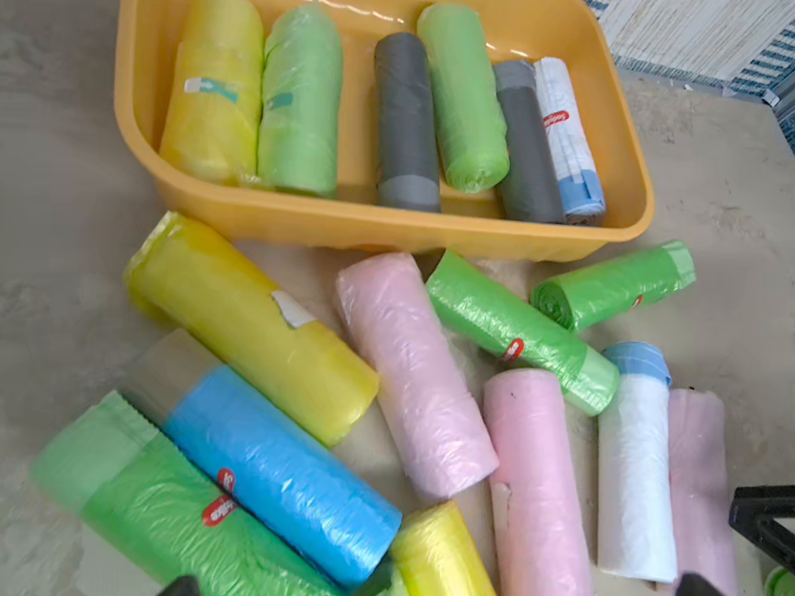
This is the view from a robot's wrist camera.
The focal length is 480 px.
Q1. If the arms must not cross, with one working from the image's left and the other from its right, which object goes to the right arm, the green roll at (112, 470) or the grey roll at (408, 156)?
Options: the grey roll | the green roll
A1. the grey roll

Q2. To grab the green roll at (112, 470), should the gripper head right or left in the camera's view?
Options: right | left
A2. left

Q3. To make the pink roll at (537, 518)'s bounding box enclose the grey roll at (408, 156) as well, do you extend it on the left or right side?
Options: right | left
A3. left

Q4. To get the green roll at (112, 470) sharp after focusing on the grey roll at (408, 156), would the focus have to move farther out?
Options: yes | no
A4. no

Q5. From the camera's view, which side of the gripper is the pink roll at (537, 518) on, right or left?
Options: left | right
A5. right

